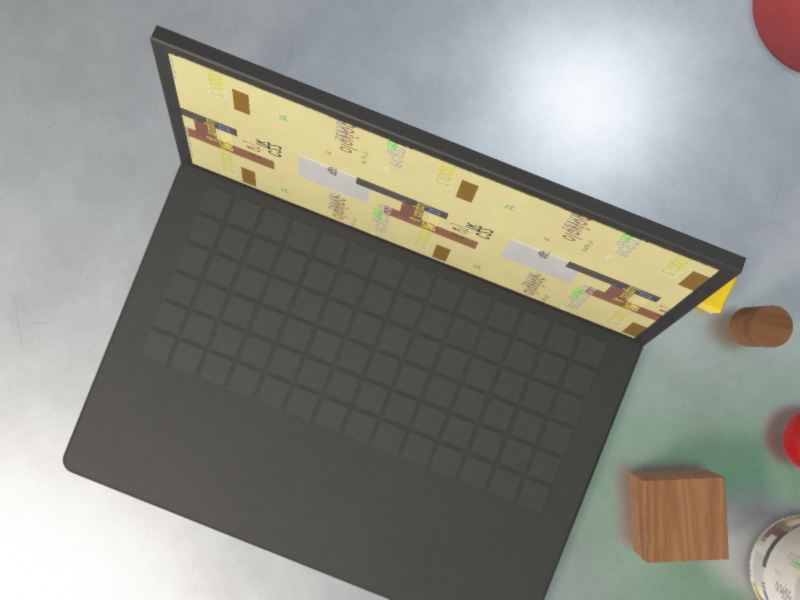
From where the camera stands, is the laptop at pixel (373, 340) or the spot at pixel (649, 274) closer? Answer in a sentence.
In this photo, of the laptop at pixel (373, 340) and the spot at pixel (649, 274), the one closer to the camera is the spot at pixel (649, 274).
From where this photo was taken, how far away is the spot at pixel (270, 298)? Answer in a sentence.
The distance between the lens and the spot at pixel (270, 298) is 83.8 centimeters.
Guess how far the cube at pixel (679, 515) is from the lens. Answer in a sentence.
In this image, the depth of the cube at pixel (679, 515) is roughly 80.0 centimeters.
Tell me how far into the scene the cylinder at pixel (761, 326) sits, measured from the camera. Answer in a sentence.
In this image, the depth of the cylinder at pixel (761, 326) is roughly 79.7 centimeters.
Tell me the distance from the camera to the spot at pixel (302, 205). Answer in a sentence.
The estimated depth of the spot at pixel (302, 205) from the camera is 82.9 centimeters.
